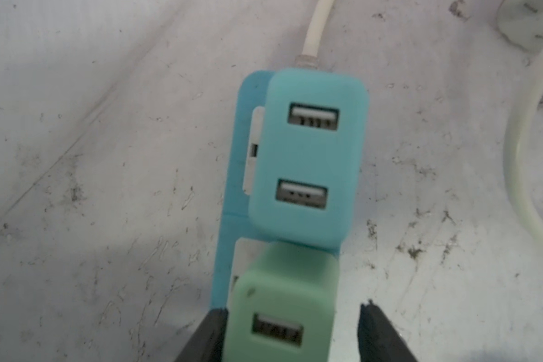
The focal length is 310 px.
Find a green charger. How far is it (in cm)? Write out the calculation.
Pixel: (279, 323)
Edge pixels: (226, 332), (329, 347)
Apparent size = √((329 − 226)² + (347 − 332)²) = 104 px
Physical size ≈ 2.5 cm
Depth = focal length × physical size ÷ apparent size = 310 × 2.5 ÷ 104 = 7.5 cm
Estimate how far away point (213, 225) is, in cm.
15.6
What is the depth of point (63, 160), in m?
0.168
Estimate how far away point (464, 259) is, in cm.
14.1
